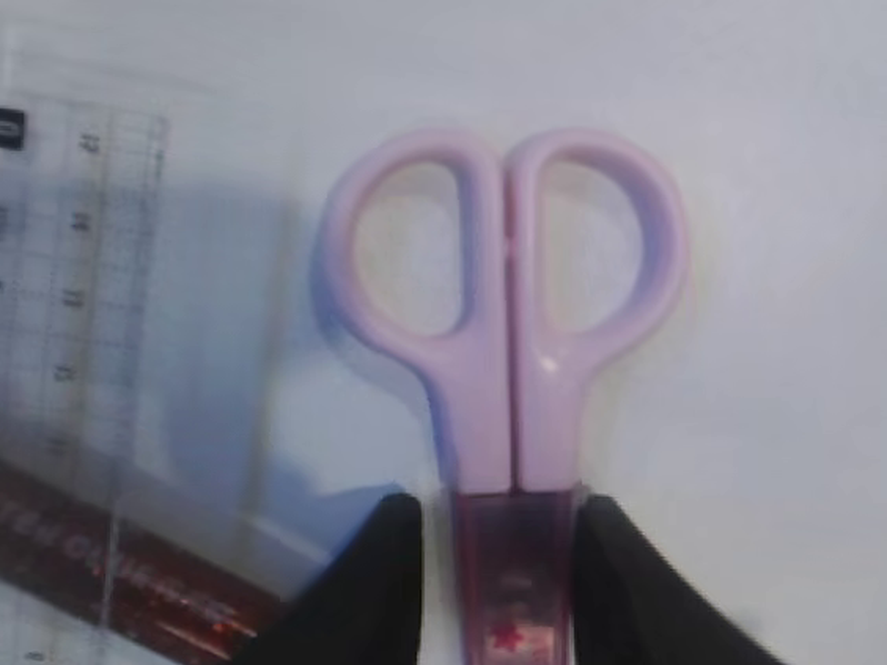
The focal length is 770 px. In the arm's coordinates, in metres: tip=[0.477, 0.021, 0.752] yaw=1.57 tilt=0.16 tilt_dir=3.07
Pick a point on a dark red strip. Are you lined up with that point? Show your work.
Dark red strip: pixel (120, 573)
Spot straight below the gripper: (496, 553)
Gap right in the image ≈ -0.048 m
Gap up in the image ≈ 0.008 m, ignoring height (the point only appears below the landing spot because of the viewpoint)
Image right, in the arm's axes = (cos(yaw), sin(yaw)) = (cos(1.57), sin(1.57)) = (0.001, 1.000)
Image up, in the arm's axes = (-sin(yaw), cos(yaw)) = (-1.000, 0.001)
Move = gap right × image right + gap up × image up = -0.048 × (0.001, 1.000) + 0.008 × (-1.000, 0.001) = (-0.008, -0.048) m
New position = tip + move = (0.477, 0.021) + (-0.008, -0.048) = (0.469, -0.027) m
Length of the move = √((-0.008)² + (-0.048)²) = 0.049 m
Lined up (within 0.02 m)? 0.049 ≥ 0.02, so no
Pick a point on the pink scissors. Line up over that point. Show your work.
Pink scissors: pixel (505, 360)
Spot straight below the gripper: (496, 553)
Gap right in the image ≈ 0.000 m
Gap up in the image ≈ 0.034 m
Image right, in the arm's axes = (cos(yaw), sin(yaw)) = (cos(1.57), sin(1.57)) = (0.001, 1.000)
Image up, in the arm's axes = (-sin(yaw), cos(yaw)) = (-1.000, 0.001)
Move = gap right × image right + gap up × image up = 0.000 × (0.001, 1.000) + 0.034 × (-1.000, 0.001) = (-0.034, 0.000) m
New position = tip + move = (0.477, 0.021) + (-0.034, 0.000) = (0.443, 0.021) m
Length of the move = √((-0.034)² + 0.000²) = 0.034 m
Lined up already (within 0.02 m)? 0.034 ≥ 0.02, so no
